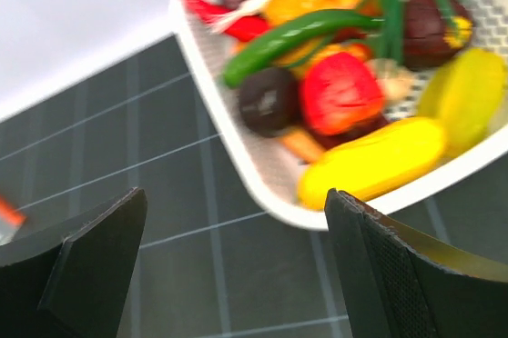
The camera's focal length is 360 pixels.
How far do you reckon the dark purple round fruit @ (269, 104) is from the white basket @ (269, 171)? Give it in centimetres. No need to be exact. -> It's about 6 cm.
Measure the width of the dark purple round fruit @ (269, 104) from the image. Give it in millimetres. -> About 53 mm, judging by the image.
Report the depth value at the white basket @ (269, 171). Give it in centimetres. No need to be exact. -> Around 31 cm.
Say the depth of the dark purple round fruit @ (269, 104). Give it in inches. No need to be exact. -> 12 in from the camera.
